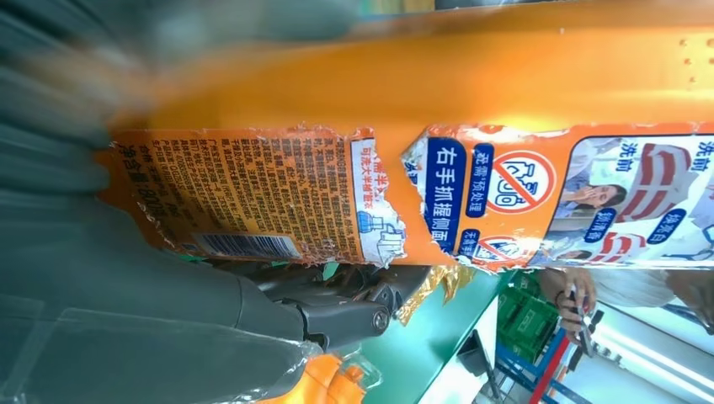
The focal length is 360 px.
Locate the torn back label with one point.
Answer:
(277, 198)

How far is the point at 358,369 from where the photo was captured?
0.434 metres
